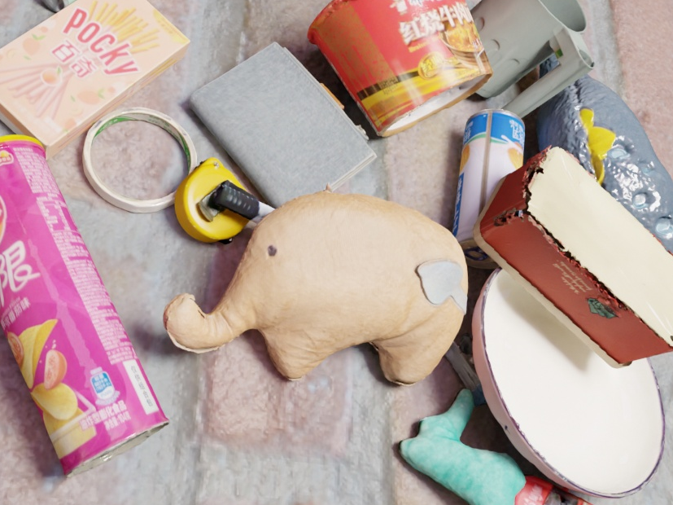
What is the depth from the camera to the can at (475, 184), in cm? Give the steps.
Edges: (499, 109), (478, 267)
Physical size parallel to the image plane ≈ 13.8 cm
Size in pixels = √((499 − 478)² + (267 − 109)²) = 159 px
Focal length ≈ 750 px
Distance = focal length × physical size ÷ size in pixels = 750 × 13.8 ÷ 159 = 65.1 cm
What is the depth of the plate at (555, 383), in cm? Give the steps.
Edges: (472, 341), (661, 458)
Physical size parallel to the image plane ≈ 17.4 cm
Size in pixels = √((661 − 472)² + (458 − 341)²) = 222 px
Distance = focal length × physical size ÷ size in pixels = 750 × 17.4 ÷ 222 = 58.8 cm
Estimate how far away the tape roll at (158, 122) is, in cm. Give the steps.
Edges: (82, 160), (198, 160)
Physical size parallel to the image plane ≈ 9.0 cm
Size in pixels = 198 − 82 = 116 px
Distance = focal length × physical size ÷ size in pixels = 750 × 9.0 ÷ 116 = 58.2 cm
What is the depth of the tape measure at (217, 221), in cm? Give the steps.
Edges: (211, 157), (211, 243)
Physical size parallel to the image plane ≈ 6.4 cm
Size in pixels = 243 − 157 = 86 px
Distance = focal length × physical size ÷ size in pixels = 750 × 6.4 ÷ 86 = 55.8 cm
